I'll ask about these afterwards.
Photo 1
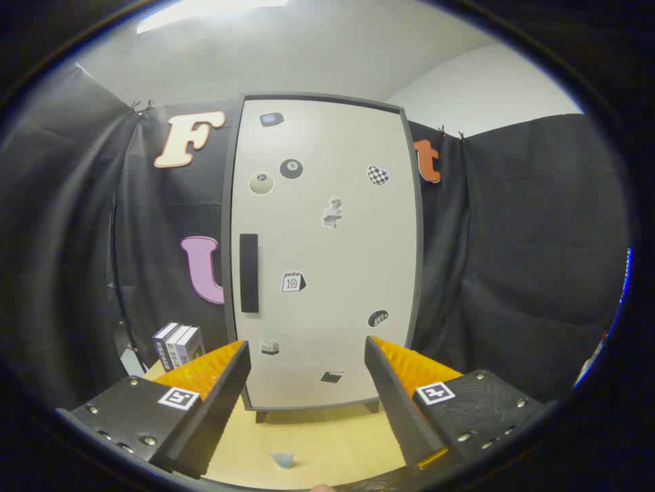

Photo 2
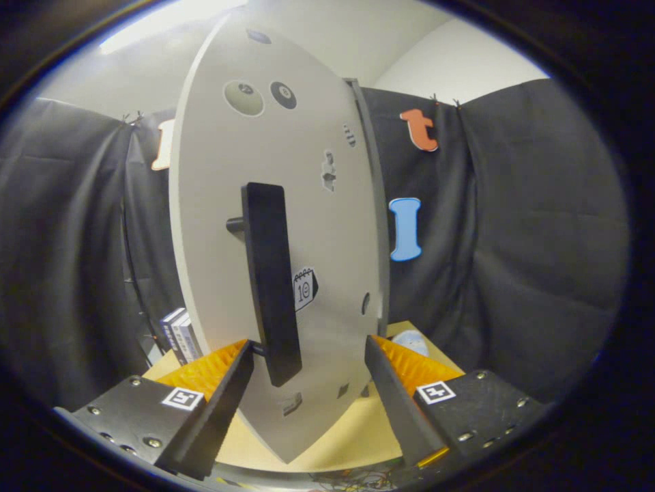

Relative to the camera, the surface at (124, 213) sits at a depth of 68.4 cm.
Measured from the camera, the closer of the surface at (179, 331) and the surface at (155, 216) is the surface at (179, 331).
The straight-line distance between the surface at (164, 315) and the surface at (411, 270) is 118.9 cm.
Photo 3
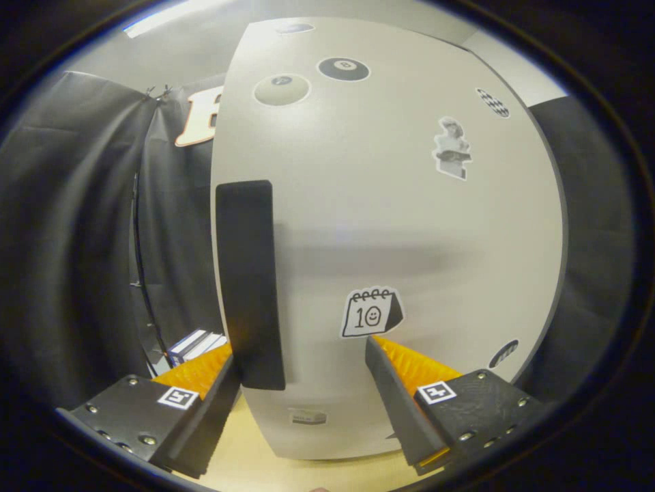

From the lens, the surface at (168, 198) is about 59.4 cm away.
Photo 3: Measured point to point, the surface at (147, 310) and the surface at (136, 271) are 17.4 cm apart.
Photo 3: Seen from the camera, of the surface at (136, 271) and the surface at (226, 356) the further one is the surface at (136, 271).
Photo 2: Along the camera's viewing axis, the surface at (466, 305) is 107.6 cm out.
